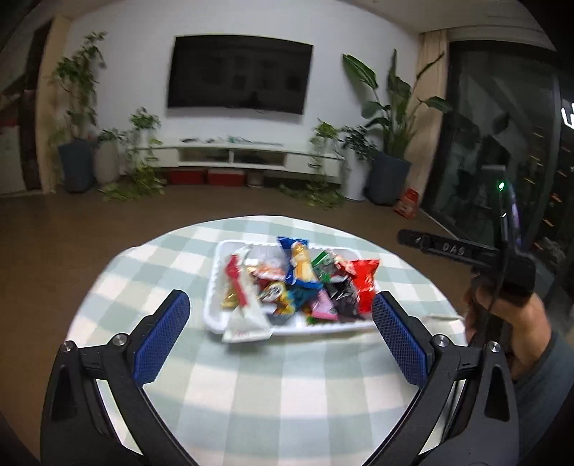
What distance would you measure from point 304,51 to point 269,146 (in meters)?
1.054

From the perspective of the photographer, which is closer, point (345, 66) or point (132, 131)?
point (132, 131)

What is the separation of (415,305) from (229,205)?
152.6cm

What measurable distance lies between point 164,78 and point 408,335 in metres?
2.368

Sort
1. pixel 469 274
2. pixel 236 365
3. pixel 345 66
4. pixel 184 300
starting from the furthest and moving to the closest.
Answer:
pixel 345 66, pixel 469 274, pixel 236 365, pixel 184 300

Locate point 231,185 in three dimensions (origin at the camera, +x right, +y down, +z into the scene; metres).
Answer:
(-0.474, -0.417, 2.045)

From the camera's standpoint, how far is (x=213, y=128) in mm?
1902

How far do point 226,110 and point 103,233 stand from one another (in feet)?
4.931

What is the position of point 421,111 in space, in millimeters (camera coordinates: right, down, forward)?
(1571, -1322, 1871)

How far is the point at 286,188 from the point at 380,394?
1.957 meters

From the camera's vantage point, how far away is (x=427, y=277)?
124.7cm

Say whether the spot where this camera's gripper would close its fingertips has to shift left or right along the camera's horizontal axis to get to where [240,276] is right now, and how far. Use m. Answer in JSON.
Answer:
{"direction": "left", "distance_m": 0.058}

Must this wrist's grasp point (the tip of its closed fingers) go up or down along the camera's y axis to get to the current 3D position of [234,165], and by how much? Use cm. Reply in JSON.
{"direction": "up", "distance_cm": 60.5}

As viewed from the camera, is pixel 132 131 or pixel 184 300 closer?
pixel 184 300

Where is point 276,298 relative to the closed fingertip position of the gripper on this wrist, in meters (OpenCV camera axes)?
(-0.007, 0.058, 0.161)

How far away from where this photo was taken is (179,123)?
5.905 ft

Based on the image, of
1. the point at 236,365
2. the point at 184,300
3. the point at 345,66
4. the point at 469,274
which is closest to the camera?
the point at 184,300

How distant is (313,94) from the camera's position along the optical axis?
6.163 ft

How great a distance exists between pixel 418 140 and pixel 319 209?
1472mm

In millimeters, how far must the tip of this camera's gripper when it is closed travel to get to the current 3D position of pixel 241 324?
136

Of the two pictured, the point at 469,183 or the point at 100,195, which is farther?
the point at 469,183

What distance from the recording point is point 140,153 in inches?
61.55

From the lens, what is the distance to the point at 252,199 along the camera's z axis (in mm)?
1855

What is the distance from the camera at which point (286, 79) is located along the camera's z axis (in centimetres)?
175.1

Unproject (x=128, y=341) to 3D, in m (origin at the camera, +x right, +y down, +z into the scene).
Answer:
(-0.058, 0.042, 0.062)

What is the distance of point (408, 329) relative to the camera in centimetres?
7.5

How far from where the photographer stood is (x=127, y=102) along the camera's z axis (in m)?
1.520
